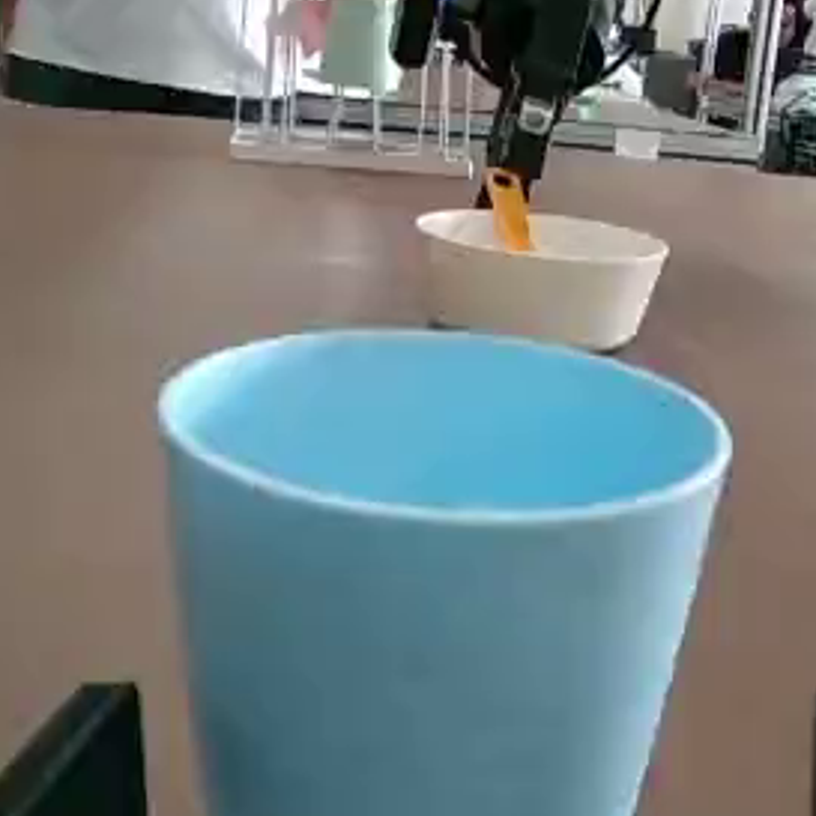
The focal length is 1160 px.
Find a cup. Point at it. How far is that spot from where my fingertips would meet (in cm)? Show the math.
Where the fingertips would meet: pixel (484, 703), depth ≈ 15.6 cm
Cup: pixel (437, 674), depth ≈ 13.1 cm
Forward = object depth − fingertip depth = 13.1 − 15.6 = -2.5 cm
Right of the fingertips ≈ -0.4 cm
Down from the fingertips ≈ -1.1 cm
Straight-line distance = √(forward² + right² + down²) = √((-2.5)² + (-0.4)² + (-1.1)²) = 2.8 cm
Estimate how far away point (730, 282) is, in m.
0.73
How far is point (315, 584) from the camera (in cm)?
12.8
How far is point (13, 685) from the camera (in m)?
0.23
